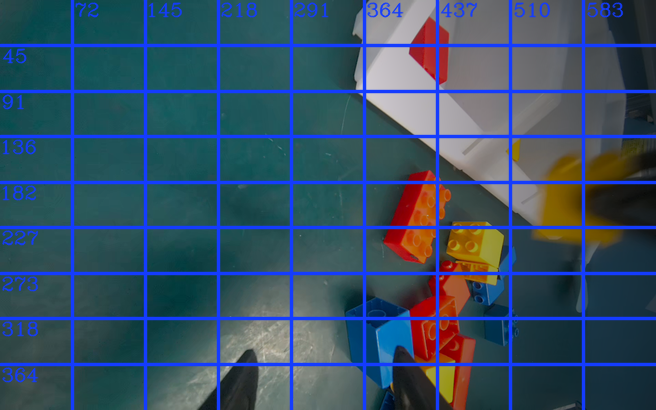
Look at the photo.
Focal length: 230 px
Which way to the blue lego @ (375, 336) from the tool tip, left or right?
Right

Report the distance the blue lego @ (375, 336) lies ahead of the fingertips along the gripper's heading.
Roughly 0.033m

